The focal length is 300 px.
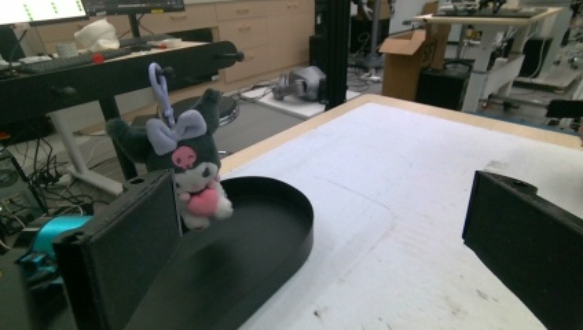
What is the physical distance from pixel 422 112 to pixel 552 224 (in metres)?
0.658

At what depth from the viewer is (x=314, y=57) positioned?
128.07 inches

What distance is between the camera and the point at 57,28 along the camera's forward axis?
151.8 centimetres

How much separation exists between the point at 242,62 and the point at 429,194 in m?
2.841

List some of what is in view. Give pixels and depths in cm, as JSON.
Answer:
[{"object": "lilac clip", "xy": [161, 85], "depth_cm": 23.9}]

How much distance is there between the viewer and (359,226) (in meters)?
0.340

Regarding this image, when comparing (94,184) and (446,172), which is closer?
(446,172)

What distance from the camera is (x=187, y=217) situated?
0.273 metres

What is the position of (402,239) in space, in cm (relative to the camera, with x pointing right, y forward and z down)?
(11.8, 31.8, 8.0)

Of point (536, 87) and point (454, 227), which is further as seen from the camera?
point (536, 87)

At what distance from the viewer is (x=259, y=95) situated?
9.045 ft

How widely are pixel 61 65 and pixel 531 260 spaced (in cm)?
151.6

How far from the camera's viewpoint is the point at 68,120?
1506mm

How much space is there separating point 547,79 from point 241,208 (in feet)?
11.326

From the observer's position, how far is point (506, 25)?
1526 millimetres

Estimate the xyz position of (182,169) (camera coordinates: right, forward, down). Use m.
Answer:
(-0.093, 0.254, 0.004)

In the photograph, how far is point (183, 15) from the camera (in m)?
2.366

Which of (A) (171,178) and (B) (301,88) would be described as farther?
(B) (301,88)
